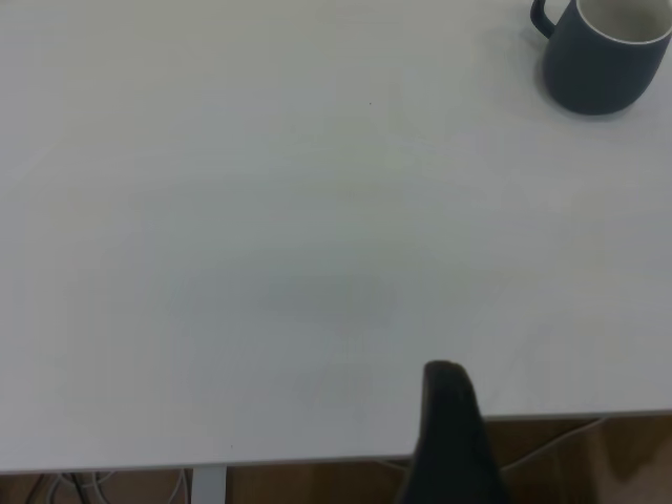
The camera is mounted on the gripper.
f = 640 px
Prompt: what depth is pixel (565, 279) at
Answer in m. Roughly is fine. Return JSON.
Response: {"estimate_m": 0.50}

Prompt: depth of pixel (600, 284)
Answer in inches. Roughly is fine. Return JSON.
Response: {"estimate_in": 20}

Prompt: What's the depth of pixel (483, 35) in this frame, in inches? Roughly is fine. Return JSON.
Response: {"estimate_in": 24}

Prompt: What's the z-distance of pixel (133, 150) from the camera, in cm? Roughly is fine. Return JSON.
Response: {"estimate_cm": 55}

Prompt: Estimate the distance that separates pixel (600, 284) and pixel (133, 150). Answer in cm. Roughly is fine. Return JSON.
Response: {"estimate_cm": 40}

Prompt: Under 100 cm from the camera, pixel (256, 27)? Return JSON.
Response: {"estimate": true}

